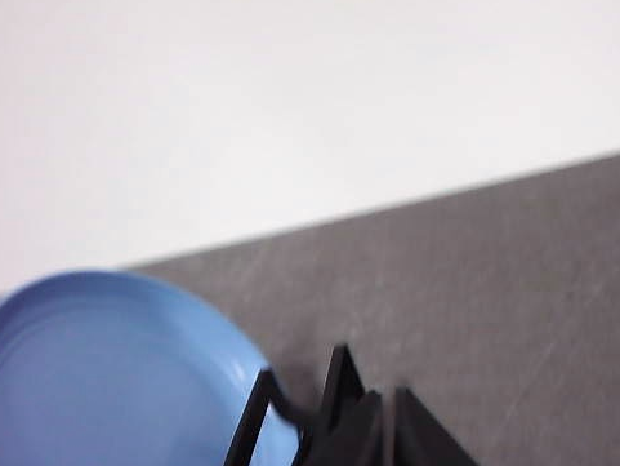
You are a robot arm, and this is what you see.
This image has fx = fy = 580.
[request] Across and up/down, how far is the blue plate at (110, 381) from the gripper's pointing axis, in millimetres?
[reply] Left by 161 mm, then down by 112 mm.
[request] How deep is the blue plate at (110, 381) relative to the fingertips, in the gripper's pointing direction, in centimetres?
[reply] 19.0 cm.
